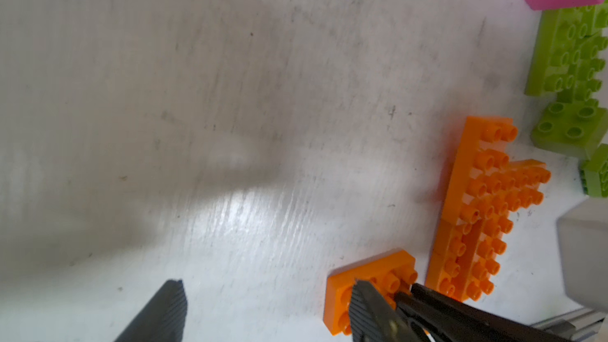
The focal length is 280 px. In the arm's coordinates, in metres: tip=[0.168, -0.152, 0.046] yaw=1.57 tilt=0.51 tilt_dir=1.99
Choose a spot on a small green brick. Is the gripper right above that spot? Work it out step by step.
Small green brick: pixel (572, 126)
Spot straight below the gripper: (232, 237)
Gap right in the image ≈ 0.249 m
Gap up in the image ≈ 0.028 m
Image right, in the arm's axes = (cos(yaw), sin(yaw)) = (cos(1.57), sin(1.57)) = (0.001, 1.000)
Image up, in the arm's axes = (-sin(yaw), cos(yaw)) = (-1.000, 0.001)
Move = gap right * image right + gap up * image up = 0.249 * (0.001, 1.000) + 0.028 * (-1.000, 0.001) = (-0.028, 0.249) m
New position = tip + move = (0.168, -0.152) + (-0.028, 0.249) = (0.140, 0.097) m
Distance to move = sqrt((-0.028)^2 + 0.249^2) = 0.251 m
Lined up (within 0.02 m)? 0.251 >= 0.02, so no
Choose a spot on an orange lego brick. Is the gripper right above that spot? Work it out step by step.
Orange lego brick: pixel (389, 272)
Spot straight below the gripper: (232, 237)
Gap right in the image ≈ 0.094 m
Gap up in the image ≈ -0.044 m
Image right, in the arm's axes = (cos(yaw), sin(yaw)) = (cos(1.57), sin(1.57)) = (0.001, 1.000)
Image up, in the arm's axes = (-sin(yaw), cos(yaw)) = (-1.000, 0.001)
Move = gap right * image right + gap up * image up = 0.094 * (0.001, 1.000) + (-0.044) * (-1.000, 0.001) = (0.044, 0.094) m
New position = tip + move = (0.168, -0.152) + (0.044, 0.094) = (0.212, -0.058) m
Distance to move = sqrt(0.044^2 + 0.094^2) = 0.104 m
Lined up (within 0.02 m)? 0.104 >= 0.02, so no
